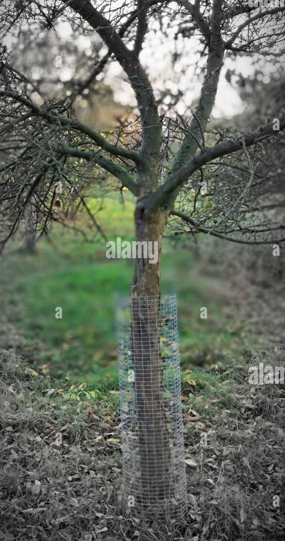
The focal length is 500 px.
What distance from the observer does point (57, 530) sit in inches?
159

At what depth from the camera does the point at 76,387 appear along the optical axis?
19.4ft

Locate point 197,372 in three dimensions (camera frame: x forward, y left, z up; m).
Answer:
(6.12, -0.66, -1.23)

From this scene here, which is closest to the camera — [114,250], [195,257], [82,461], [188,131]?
[188,131]

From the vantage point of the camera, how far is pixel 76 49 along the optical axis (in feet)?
12.2

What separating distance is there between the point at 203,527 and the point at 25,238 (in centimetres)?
400

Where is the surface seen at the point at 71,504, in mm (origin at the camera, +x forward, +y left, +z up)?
(4247, 599, -1979)

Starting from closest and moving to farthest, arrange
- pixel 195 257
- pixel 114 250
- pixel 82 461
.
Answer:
pixel 82 461 < pixel 114 250 < pixel 195 257

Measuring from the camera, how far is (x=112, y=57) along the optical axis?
4.04 meters

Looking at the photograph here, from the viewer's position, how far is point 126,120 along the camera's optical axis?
15.8ft

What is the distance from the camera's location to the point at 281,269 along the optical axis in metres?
10.6

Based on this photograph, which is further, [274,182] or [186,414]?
[186,414]

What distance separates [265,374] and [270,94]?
310 cm

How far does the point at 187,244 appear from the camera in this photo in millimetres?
10596

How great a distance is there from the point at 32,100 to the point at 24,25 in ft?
1.98

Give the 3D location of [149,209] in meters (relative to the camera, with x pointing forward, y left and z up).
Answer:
(3.96, -0.05, 0.48)

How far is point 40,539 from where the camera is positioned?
157 inches

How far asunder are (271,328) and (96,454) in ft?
16.4

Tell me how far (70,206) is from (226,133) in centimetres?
236

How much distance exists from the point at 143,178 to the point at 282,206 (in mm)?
1133

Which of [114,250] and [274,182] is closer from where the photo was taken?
[274,182]

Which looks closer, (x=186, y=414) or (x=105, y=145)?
(x=105, y=145)

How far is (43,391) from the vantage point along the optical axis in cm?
576
